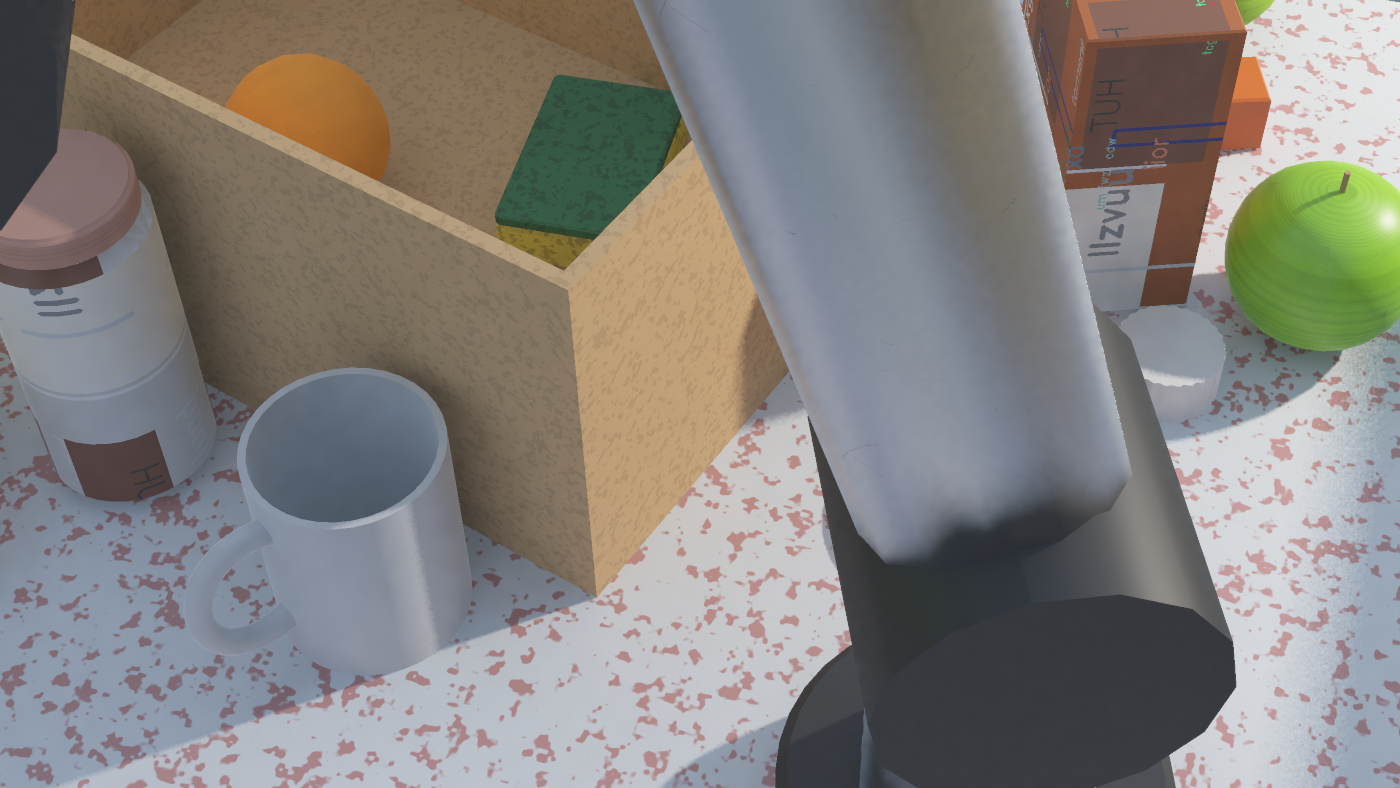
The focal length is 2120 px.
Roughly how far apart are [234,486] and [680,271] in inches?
8.70

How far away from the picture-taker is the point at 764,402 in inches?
34.44

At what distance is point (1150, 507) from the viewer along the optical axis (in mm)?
577

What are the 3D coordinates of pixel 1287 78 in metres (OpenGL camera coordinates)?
(0.278, 0.149, -1.001)

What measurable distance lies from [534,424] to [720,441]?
12.1cm

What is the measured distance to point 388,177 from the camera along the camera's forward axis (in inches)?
37.92

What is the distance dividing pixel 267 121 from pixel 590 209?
141 millimetres

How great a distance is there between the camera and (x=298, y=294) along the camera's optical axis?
0.790 meters

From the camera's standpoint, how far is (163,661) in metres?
0.796

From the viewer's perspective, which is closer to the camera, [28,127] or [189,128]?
[28,127]

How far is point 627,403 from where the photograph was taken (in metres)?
0.760

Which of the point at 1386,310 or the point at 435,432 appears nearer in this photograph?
the point at 435,432

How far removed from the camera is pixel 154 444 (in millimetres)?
821

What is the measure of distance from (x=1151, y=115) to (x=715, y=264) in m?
0.186

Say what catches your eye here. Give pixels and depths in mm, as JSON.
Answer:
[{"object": "cap", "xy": [1177, 359], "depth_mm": 856}, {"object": "jar", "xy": [102, 328], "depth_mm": 768}]

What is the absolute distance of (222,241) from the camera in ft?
2.614

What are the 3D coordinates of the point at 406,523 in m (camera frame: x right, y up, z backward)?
(-0.102, -0.045, -0.735)

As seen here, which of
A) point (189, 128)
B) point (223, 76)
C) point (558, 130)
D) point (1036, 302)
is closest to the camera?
point (1036, 302)
